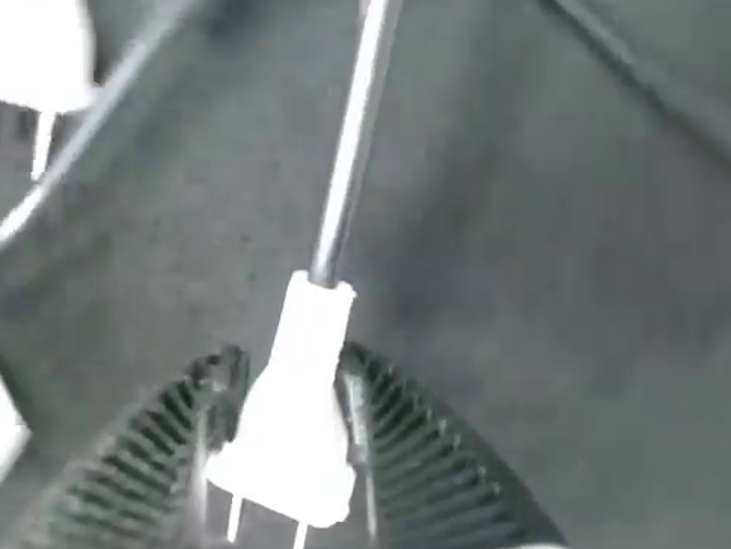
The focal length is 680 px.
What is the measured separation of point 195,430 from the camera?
0.10 metres

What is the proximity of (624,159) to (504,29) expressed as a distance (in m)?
0.04

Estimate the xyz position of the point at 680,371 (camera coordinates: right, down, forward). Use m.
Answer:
(0.072, 0.022, 0.163)

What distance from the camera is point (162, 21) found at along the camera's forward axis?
12.9 centimetres

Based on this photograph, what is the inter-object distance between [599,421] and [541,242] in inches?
1.94

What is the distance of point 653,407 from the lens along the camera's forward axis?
167 millimetres

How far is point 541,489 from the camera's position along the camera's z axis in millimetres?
176

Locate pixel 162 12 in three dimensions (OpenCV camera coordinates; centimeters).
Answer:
(-3.9, -5.0, 12.8)

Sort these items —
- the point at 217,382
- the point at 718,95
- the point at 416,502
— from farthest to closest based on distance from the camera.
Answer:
the point at 718,95 → the point at 217,382 → the point at 416,502

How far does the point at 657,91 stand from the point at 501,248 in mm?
42

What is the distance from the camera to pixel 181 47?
13.2 cm

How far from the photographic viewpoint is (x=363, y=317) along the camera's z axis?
156 millimetres

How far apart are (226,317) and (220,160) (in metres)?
0.04

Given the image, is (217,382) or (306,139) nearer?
(217,382)

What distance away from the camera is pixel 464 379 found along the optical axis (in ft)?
0.54

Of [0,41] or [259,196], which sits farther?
[259,196]

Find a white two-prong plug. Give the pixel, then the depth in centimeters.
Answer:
(287,447), 11.5 centimeters

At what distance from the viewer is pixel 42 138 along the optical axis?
0.14 metres

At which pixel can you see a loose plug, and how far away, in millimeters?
(17,46), 120 millimeters
